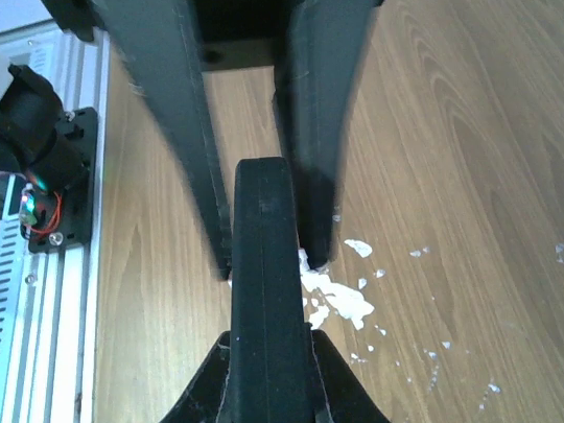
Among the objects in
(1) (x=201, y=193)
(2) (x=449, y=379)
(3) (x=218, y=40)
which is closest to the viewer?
(1) (x=201, y=193)

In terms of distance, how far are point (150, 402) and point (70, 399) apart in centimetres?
8.1

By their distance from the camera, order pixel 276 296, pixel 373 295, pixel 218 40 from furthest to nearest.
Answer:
pixel 373 295, pixel 218 40, pixel 276 296

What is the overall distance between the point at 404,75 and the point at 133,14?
0.46 m

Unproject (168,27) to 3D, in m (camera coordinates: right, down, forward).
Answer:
(-0.025, -0.040, 0.088)

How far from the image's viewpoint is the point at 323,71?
3.86 inches

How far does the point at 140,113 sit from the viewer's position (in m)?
0.53

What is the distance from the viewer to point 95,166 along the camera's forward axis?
49.4cm

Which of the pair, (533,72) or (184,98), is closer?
(184,98)

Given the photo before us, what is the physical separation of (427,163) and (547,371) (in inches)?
8.40

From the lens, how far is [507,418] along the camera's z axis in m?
0.32

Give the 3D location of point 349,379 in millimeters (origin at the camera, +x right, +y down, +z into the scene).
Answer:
(12, 29, 71)

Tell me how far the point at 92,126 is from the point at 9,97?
0.15 metres

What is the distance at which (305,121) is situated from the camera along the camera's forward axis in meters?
0.10

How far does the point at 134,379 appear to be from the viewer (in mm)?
372

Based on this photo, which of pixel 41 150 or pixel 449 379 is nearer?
pixel 449 379

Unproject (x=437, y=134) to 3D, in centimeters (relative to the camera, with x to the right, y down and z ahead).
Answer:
(16.7, -8.3, 44.3)

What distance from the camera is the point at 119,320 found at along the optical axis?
0.40 metres

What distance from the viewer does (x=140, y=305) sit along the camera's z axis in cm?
40.4

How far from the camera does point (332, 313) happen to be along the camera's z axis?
373mm

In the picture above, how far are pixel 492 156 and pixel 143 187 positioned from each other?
0.38 m

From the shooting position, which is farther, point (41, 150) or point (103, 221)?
point (103, 221)
